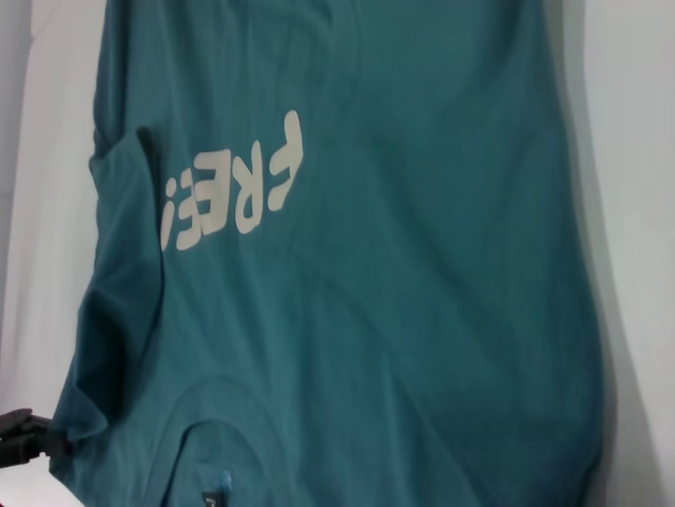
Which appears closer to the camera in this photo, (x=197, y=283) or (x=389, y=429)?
(x=389, y=429)

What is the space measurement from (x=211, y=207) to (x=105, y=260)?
0.128 metres

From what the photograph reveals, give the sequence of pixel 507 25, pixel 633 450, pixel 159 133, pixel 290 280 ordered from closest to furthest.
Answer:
pixel 633 450 → pixel 507 25 → pixel 290 280 → pixel 159 133

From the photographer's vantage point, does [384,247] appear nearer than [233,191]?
Yes

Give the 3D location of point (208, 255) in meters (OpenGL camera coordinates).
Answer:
(-0.082, 0.001, -0.389)

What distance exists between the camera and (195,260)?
404 millimetres

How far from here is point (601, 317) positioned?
205 mm

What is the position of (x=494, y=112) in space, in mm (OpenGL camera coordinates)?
(54, 52, -230)

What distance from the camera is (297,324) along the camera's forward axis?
306 mm

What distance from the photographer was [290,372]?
1.004 feet

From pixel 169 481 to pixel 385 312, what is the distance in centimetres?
22.5

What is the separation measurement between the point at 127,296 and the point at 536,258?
325 mm

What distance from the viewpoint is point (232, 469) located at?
1.144ft

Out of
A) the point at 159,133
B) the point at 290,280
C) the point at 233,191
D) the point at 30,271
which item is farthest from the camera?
the point at 30,271

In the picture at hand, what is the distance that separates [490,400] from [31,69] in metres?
0.816

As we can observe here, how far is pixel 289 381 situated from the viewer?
30.6 centimetres

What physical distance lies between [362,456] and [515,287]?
9.9 centimetres

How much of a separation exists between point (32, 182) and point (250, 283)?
0.537 meters

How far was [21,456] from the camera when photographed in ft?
1.706

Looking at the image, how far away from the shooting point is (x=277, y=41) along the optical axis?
1.160 ft

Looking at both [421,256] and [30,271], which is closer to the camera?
[421,256]

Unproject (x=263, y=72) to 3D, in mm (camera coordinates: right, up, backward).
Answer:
(-45, 105, -363)

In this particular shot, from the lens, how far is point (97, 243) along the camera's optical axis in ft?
1.782
